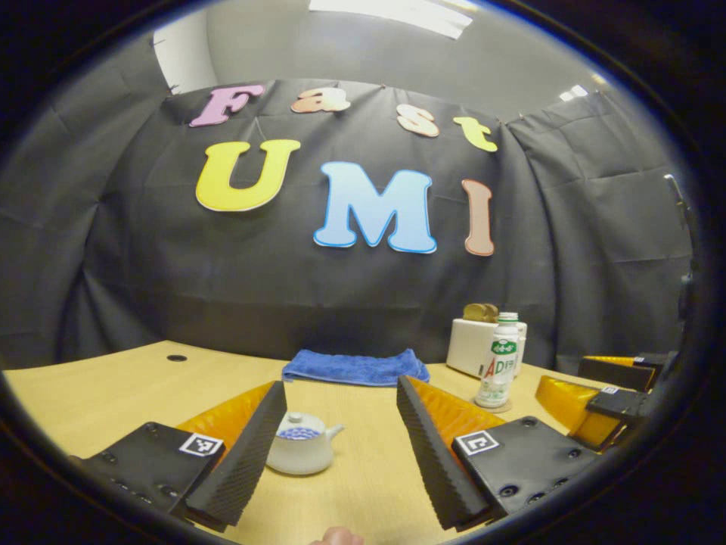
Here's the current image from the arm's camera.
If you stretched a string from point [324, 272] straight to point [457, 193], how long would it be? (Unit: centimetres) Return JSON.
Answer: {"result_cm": 62.9}
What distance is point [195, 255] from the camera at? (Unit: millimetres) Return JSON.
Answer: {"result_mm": 654}
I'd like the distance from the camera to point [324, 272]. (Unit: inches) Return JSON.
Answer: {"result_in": 28.6}
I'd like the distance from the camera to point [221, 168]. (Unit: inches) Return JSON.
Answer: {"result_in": 27.9}
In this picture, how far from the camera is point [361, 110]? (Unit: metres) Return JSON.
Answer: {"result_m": 0.866}
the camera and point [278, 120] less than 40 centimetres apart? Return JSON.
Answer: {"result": false}
